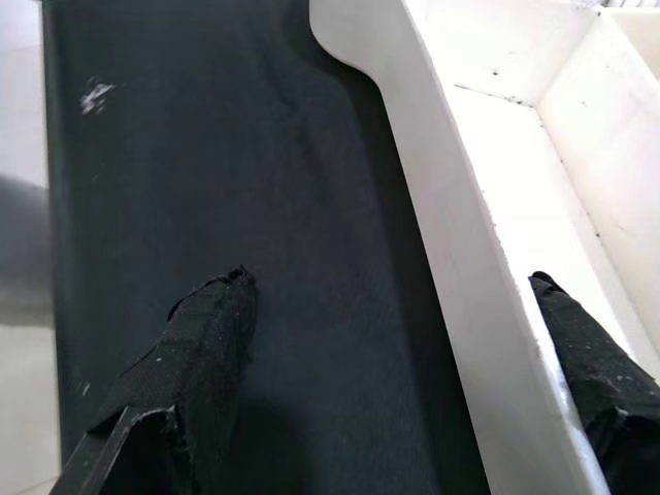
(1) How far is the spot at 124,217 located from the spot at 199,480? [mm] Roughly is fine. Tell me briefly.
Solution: Estimated: 85 millimetres.
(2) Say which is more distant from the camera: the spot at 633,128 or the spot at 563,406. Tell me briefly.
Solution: It would be the spot at 633,128.
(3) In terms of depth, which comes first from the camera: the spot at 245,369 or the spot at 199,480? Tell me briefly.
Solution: The spot at 199,480 is the nearer one.
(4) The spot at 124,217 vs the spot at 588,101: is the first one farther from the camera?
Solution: nope
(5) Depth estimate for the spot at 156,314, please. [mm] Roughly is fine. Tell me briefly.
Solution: The camera is 112 millimetres from the spot at 156,314.
